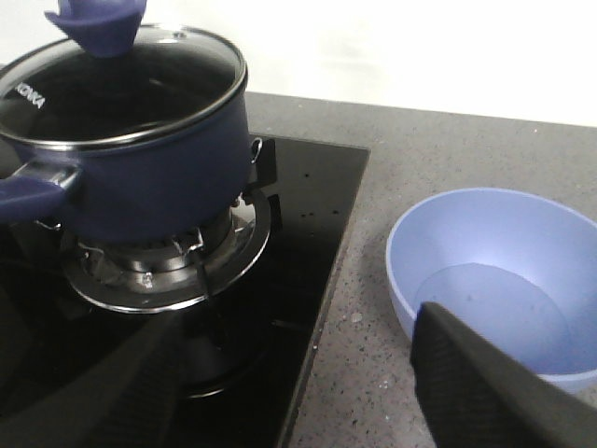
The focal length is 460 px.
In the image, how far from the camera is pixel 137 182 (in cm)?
27.8

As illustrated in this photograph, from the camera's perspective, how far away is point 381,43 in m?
0.532

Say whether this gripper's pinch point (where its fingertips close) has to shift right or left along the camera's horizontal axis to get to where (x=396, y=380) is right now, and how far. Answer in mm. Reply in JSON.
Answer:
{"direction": "right", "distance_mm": 62}

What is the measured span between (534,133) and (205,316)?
409 millimetres

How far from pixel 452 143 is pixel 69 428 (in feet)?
1.634

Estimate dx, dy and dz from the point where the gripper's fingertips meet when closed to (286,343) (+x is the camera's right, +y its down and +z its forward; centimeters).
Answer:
(-1.1, 5.9, 20.5)

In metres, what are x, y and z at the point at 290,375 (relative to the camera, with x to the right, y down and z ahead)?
(-0.008, 0.107, 0.305)

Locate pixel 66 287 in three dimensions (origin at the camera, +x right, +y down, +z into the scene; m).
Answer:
(-0.189, 0.058, 0.369)

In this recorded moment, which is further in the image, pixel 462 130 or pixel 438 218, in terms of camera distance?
pixel 462 130

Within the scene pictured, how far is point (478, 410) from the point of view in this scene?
80mm

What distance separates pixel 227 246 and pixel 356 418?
6.68 inches

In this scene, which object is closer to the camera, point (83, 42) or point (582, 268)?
point (83, 42)

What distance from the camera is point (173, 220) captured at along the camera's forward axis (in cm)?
30.7

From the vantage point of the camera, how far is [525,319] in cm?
32.6

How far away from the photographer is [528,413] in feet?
0.221

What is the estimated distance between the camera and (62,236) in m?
0.380

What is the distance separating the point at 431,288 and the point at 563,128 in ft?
0.993

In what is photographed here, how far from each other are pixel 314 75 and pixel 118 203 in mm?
363

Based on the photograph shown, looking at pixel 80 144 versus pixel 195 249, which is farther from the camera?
pixel 195 249

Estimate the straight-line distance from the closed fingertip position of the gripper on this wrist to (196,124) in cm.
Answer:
18.9

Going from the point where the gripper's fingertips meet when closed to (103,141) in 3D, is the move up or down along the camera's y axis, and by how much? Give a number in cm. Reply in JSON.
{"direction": "up", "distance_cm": 7.2}

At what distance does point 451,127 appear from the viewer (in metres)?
0.532

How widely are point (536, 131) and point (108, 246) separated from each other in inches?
18.16

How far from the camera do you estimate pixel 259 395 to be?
29.5cm

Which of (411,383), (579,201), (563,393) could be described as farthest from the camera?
(579,201)

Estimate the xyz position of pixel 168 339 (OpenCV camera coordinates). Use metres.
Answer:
(-0.029, 0.027, 0.098)

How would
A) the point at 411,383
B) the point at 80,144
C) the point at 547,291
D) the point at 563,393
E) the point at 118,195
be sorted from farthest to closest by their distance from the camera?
the point at 547,291 → the point at 411,383 → the point at 118,195 → the point at 80,144 → the point at 563,393
